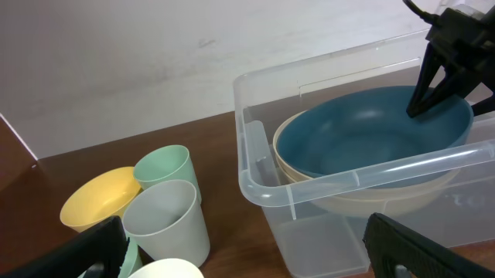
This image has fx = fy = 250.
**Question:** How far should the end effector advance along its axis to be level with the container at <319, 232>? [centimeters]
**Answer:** Estimated 7.7 centimeters.

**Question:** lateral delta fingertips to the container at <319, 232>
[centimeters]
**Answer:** It's 5.7 centimeters to the right.

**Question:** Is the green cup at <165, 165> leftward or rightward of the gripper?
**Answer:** Hmm, left.

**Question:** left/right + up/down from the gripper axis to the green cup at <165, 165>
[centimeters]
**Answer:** Move 11.9 centimeters to the left and 12.1 centimeters down.

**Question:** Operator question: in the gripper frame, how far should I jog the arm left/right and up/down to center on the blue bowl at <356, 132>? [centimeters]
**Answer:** The in-plane displacement from the gripper axis to the blue bowl at <356, 132> amounts to 15.8 centimeters to the right and 7.9 centimeters down.

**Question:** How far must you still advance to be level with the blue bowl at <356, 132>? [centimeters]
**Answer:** 26.1 centimeters ahead.

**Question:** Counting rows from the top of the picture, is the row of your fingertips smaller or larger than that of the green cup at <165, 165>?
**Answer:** The row number is larger for the fingertips.

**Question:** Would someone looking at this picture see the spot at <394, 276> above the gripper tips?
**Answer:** No.

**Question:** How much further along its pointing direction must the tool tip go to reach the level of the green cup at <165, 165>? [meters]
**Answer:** 0.238 meters or so.

